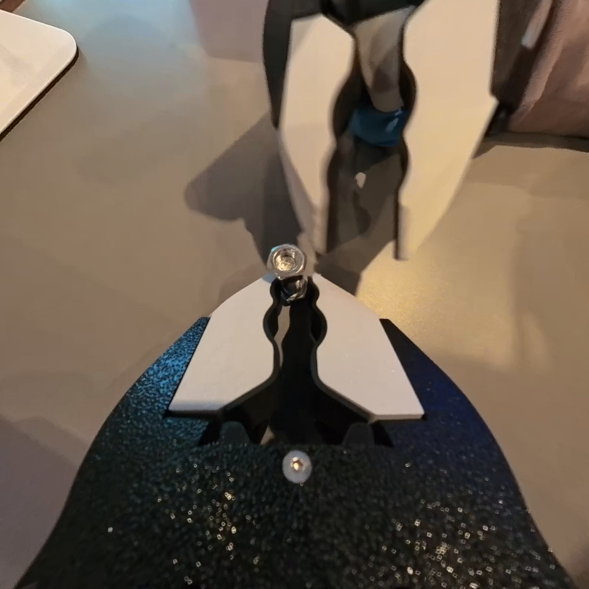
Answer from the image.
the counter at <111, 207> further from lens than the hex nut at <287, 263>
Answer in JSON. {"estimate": true}
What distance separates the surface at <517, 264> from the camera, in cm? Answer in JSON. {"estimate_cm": 15.6}
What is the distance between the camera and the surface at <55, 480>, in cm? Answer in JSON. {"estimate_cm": 12.4}
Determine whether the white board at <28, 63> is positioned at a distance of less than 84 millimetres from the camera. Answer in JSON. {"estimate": false}
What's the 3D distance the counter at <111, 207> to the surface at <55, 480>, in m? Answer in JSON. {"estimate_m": 0.159}
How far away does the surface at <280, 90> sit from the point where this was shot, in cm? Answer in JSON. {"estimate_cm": 10.4}
